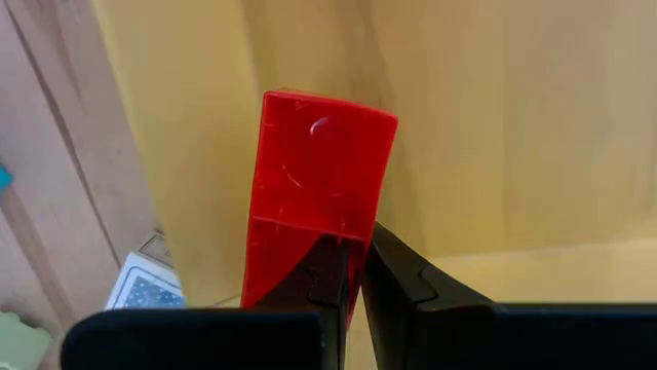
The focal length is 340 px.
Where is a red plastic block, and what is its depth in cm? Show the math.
Location: (326, 137)
Opposite edges: (252, 197), (375, 213)
Apparent span = sqrt((375 - 252)^2 + (213 - 197)^2) = 124 px
Physical span: about 3.3 cm
Depth = focal length * physical span / apparent span = 340 * 3.3 / 124 = 9.0 cm
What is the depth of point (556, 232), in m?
0.139
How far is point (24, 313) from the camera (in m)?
0.171
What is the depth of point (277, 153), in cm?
8.6
